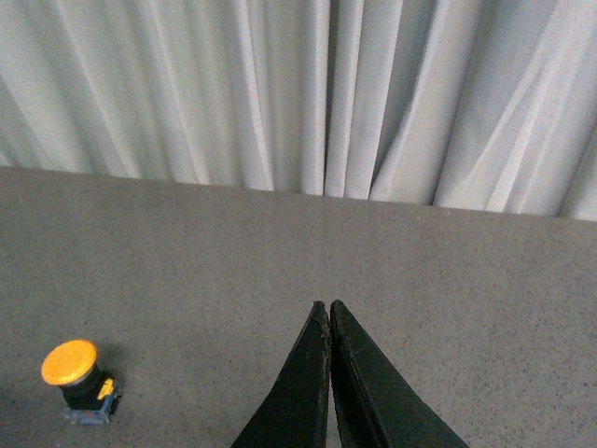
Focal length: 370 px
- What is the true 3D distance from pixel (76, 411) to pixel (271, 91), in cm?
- My estimate is 46.1 centimetres.
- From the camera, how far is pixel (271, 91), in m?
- Looks like 0.559 metres.
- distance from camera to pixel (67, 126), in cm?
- Pixel (67, 126) sits about 67.7 centimetres away.
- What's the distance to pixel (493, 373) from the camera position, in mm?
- 343 millimetres, roughly.
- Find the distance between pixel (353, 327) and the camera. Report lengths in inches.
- About 3.4 inches.
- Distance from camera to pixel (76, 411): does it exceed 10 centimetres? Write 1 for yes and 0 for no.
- 1
